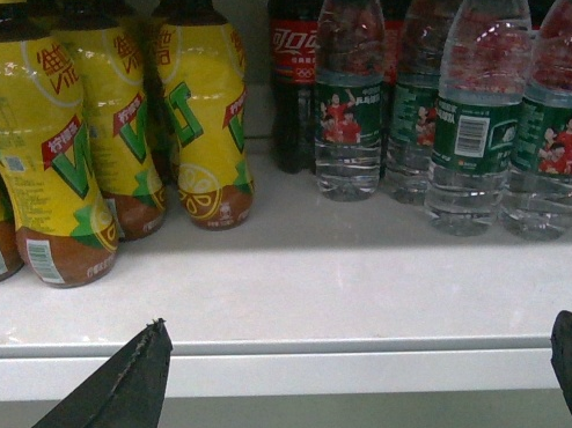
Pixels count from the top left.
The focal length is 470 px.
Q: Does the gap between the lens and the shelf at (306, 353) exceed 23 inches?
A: No.
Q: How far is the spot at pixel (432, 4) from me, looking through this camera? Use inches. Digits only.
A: 14.6
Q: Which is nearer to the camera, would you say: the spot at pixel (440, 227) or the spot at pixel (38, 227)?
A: spot at pixel (38, 227)
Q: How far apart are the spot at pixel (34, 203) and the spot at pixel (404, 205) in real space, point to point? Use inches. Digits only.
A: 12.4
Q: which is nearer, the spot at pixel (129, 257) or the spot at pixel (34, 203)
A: spot at pixel (34, 203)
